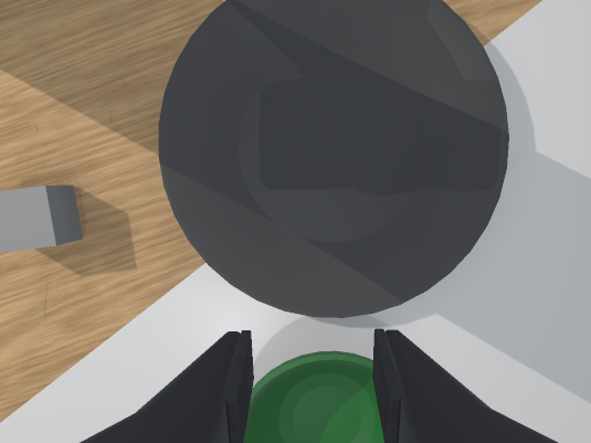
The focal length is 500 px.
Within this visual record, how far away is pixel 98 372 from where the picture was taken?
309 mm

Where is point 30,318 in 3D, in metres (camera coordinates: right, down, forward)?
(-0.161, 0.059, 0.307)

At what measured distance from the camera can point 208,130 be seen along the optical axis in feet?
0.938

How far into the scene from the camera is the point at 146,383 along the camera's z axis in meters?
0.309

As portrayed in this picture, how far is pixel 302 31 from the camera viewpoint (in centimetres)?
28.3

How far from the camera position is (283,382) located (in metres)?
0.296

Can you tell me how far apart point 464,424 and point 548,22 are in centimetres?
29.4

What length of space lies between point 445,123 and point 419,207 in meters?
0.051

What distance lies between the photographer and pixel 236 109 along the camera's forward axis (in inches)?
11.40

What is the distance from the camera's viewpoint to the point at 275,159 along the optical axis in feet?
0.962

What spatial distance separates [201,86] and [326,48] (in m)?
0.075

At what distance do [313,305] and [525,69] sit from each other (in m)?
0.187

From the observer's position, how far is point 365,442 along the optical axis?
1.000 ft

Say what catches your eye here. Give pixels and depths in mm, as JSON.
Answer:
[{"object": "cube", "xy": [33, 218], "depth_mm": 270}, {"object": "bowl", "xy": [316, 433], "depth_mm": 306}, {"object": "plate", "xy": [333, 140], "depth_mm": 292}]

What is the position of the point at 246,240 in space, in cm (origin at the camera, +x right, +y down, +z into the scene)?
(-2.8, 1.1, 29.0)
